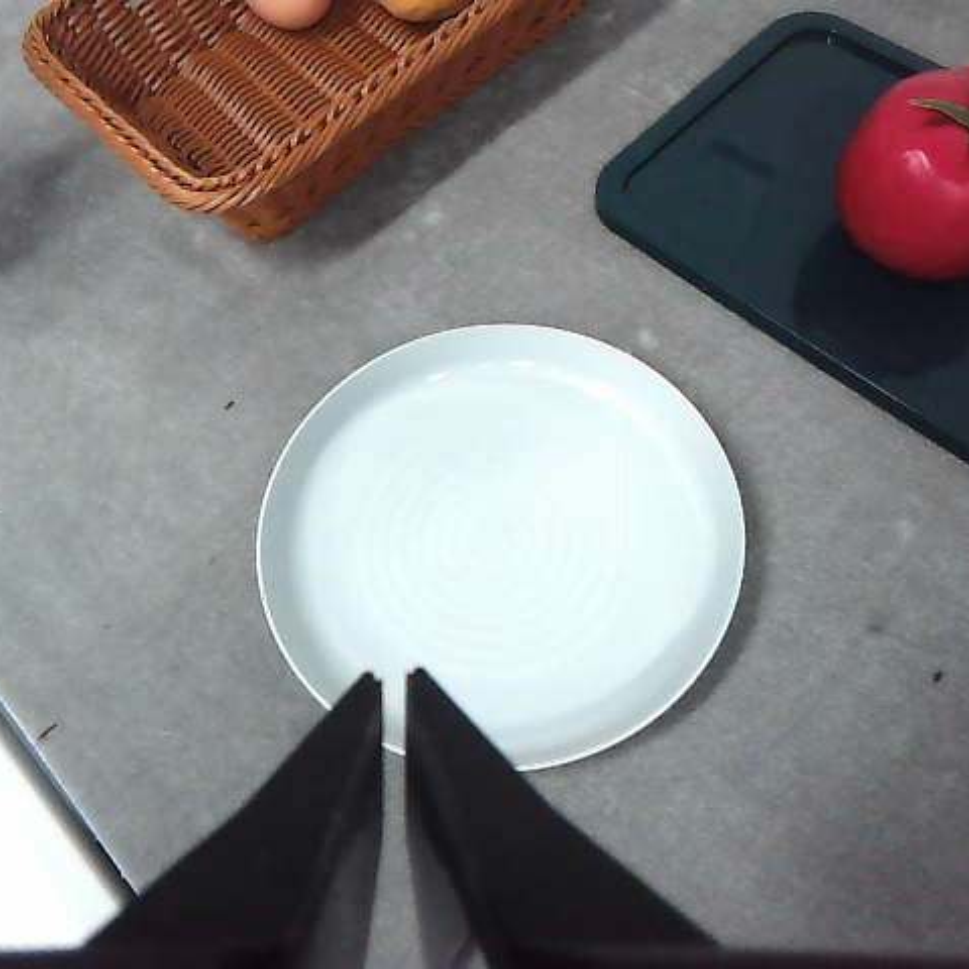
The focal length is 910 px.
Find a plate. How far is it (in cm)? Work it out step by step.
Position in the image: (499, 537)
Endpoints: (263, 502), (742, 584)
Apparent span = sqrt((742 - 263)**2 + (584 - 502)**2) = 486 px
True span ~ 18.7 cm
Distance from the camera = focal length * true span / apparent span = 910 * 18.7 / 486 = 35.0 cm
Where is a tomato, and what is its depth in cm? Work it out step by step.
Position in the image: (929, 180)
Endpoints: (926, 71), (926, 277)
Apparent span = 277 - 71 = 206 px
True span ~ 7.6 cm
Distance from the camera = focal length * true span / apparent span = 910 * 7.6 / 206 = 33.6 cm
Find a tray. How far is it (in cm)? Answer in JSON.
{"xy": [758, 212], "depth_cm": 40.8}
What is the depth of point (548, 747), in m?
0.32
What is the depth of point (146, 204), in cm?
48.6
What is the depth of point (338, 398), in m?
0.39
